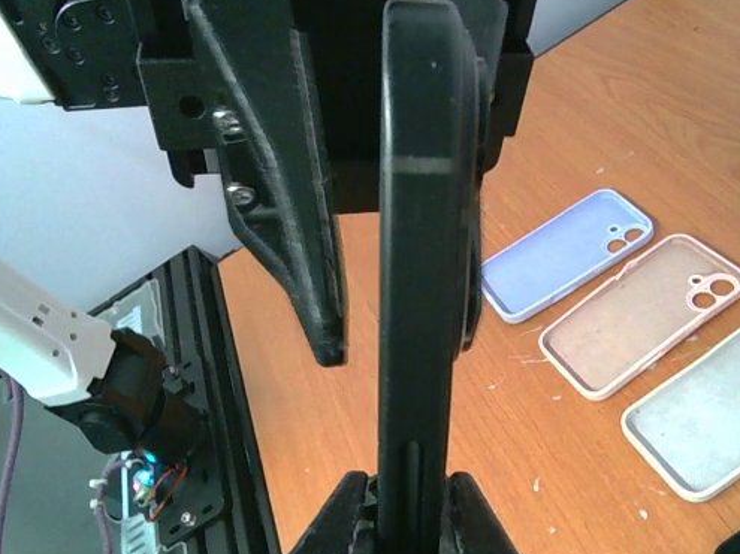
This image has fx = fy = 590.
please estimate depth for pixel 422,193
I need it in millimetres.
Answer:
56 mm.
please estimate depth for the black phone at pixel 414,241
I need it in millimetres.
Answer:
58 mm.
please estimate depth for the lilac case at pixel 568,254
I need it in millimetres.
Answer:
509 mm.
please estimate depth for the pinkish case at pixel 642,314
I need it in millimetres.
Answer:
443 mm.
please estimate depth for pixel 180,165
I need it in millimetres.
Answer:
173 mm.
